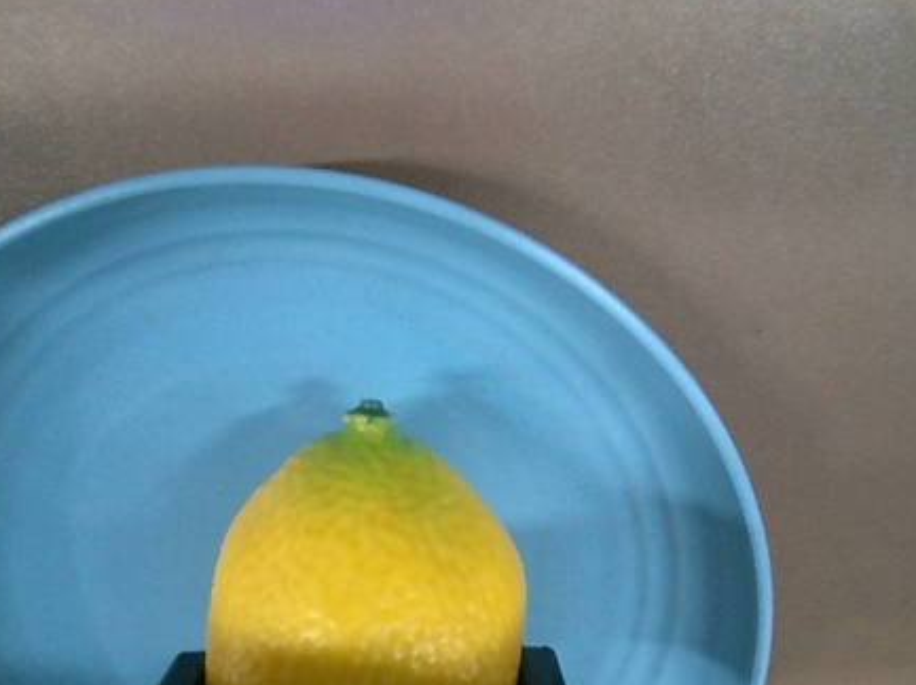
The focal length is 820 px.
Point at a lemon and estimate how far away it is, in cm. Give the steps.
Position in the image: (367, 635)
Edge pixels: (207, 634), (521, 657)
Span in the image = sqrt((521 - 207)^2 + (657 - 634)^2) = 315 px
Actual span: about 5.5 cm
Depth = focal length * actual span / span in the image = 820 * 5.5 / 315 = 14.3 cm
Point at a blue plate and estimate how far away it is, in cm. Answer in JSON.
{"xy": [56, 487], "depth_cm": 17.8}
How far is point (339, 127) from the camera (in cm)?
16.0
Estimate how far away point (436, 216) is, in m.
0.145
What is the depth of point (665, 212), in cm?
16.3
